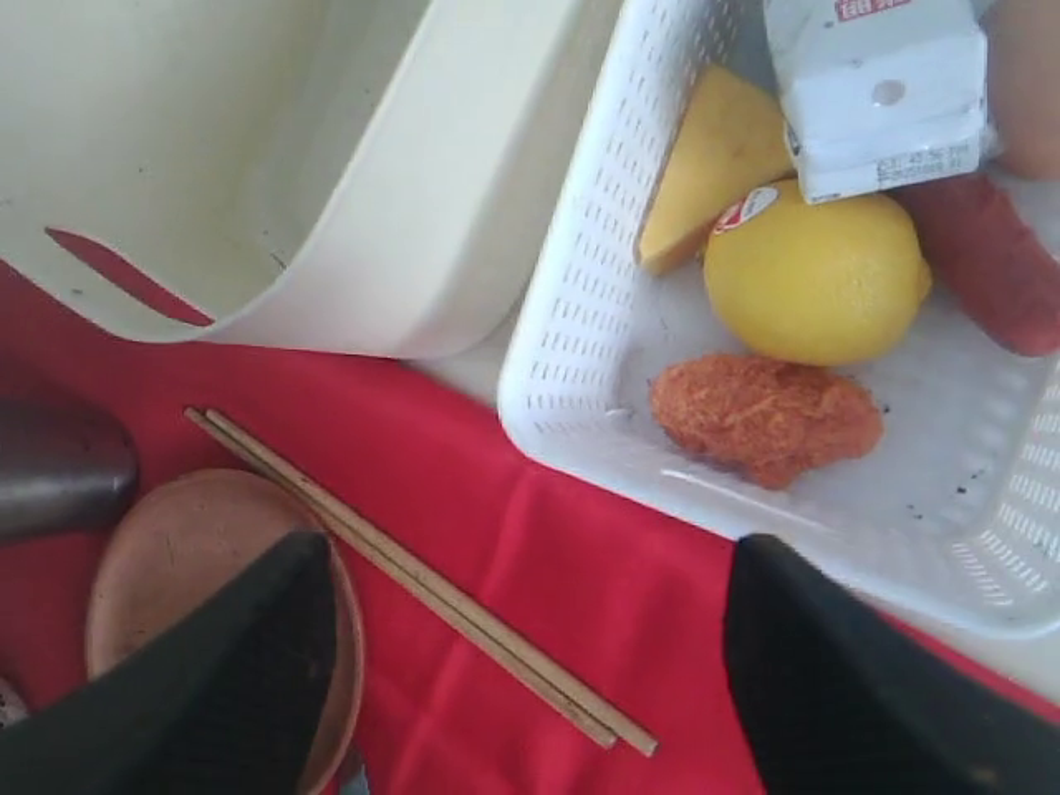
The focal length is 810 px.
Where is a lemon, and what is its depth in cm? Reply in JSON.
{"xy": [822, 285], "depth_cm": 23.6}
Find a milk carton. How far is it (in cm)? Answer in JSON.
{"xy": [881, 78], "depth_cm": 20.4}
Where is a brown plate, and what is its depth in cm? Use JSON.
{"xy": [204, 525], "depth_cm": 36.3}
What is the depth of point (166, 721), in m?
0.07
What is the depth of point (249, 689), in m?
0.09
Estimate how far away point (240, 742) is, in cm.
8.5
